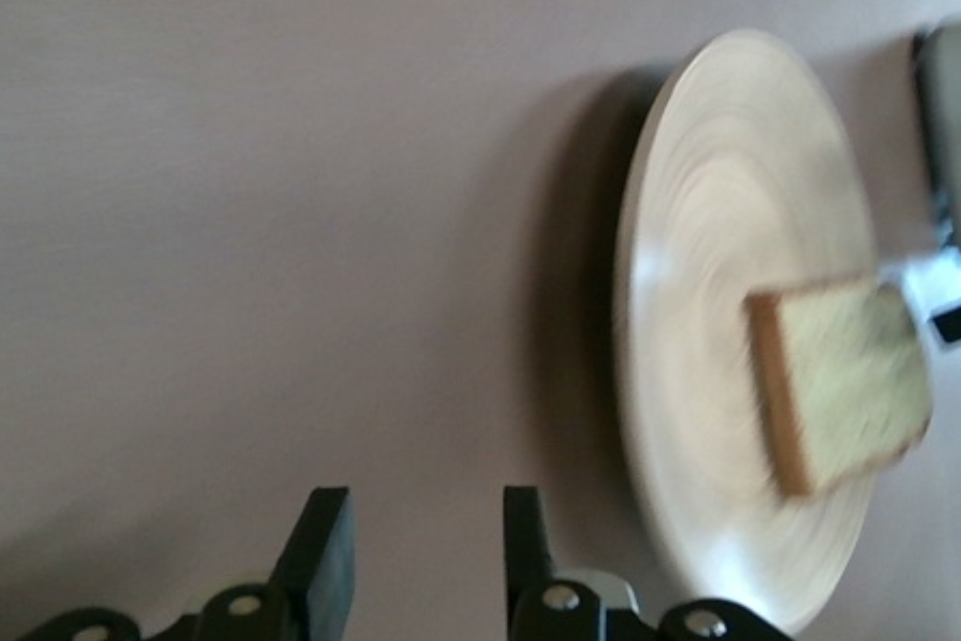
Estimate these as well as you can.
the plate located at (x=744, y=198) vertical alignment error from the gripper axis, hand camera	0.049 m up
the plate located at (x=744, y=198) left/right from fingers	0.149 m right
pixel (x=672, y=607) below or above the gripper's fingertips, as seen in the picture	below
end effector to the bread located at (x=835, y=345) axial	0.291 m
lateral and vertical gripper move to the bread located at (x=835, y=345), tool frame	0.204 m right, 0.032 m down
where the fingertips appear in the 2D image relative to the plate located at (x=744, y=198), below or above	below
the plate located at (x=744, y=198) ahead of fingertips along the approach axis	0.282 m
